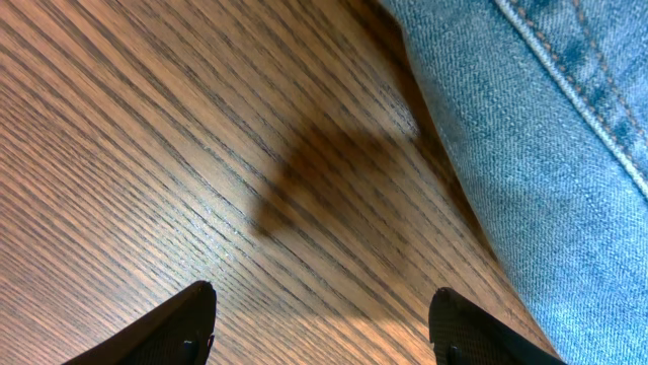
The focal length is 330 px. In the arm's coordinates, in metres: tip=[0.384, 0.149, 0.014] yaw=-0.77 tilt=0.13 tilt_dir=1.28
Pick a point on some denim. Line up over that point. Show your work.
Denim: at (530, 67)
Where the gripper would land: (325, 259)
Gap right in the image ≈ 0.054 m
Gap up in the image ≈ 0.064 m
Image right, in the arm's axes = (cos(yaw), sin(yaw)) = (cos(-0.77), sin(-0.77)) = (0.718, -0.696)
Image up, in the arm's axes = (-sin(yaw), cos(yaw)) = (0.696, 0.718)
Move = gap right * image right + gap up * image up = 0.054 * (0.718, -0.696) + 0.064 * (0.696, 0.718) = (0.083, 0.008) m
New position = tip + move = (0.384, 0.149) + (0.083, 0.008) = (0.467, 0.157) m
Length of the move = sqrt(0.083^2 + 0.008^2) = 0.083 m
Already lined up (within 0.02 m)? 0.083 >= 0.02, so no
